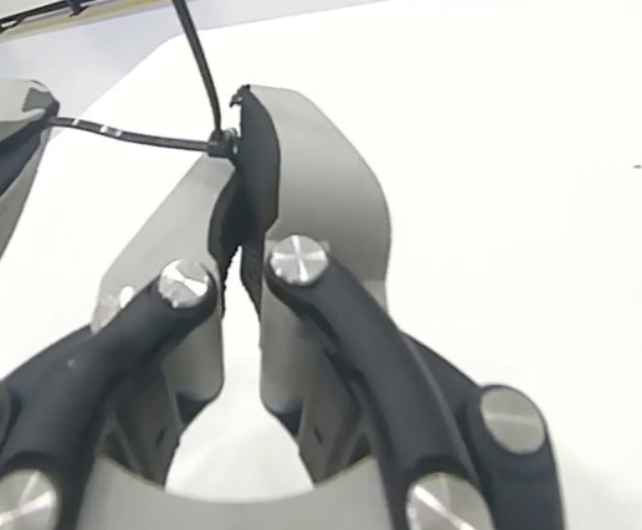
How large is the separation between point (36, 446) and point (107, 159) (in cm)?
47.8

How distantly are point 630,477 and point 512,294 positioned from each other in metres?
0.079

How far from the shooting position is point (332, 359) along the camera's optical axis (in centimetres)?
9.0

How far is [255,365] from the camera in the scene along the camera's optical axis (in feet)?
0.966

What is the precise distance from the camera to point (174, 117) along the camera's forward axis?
506mm

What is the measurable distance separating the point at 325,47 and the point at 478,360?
12.85 inches

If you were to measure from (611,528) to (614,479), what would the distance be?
0.049ft

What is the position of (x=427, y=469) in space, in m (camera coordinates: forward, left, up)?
(0.076, -0.012, -0.022)

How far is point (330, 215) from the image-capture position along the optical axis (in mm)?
108

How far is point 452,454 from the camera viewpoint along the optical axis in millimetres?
77

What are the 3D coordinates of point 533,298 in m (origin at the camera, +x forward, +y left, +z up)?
(0.265, -0.091, -0.008)

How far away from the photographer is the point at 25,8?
3.292m

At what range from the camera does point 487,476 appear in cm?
7.8

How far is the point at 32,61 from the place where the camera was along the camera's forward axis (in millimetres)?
2806

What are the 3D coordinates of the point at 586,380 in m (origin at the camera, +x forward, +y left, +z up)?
(0.238, -0.098, -0.037)

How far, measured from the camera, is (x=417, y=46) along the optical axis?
42.4 centimetres

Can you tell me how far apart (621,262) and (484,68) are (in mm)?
174
